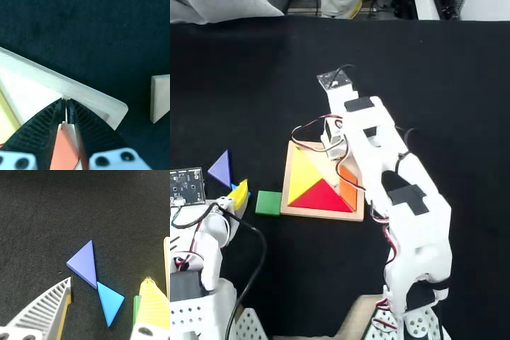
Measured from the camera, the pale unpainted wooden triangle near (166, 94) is 4.5 inches away.
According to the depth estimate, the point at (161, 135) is 5.5 inches from the camera.
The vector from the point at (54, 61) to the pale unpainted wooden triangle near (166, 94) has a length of 3.2 inches.
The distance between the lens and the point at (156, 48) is 4.5 inches.
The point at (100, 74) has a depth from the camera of 4.7 inches.
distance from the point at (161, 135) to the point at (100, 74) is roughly 3.0 inches
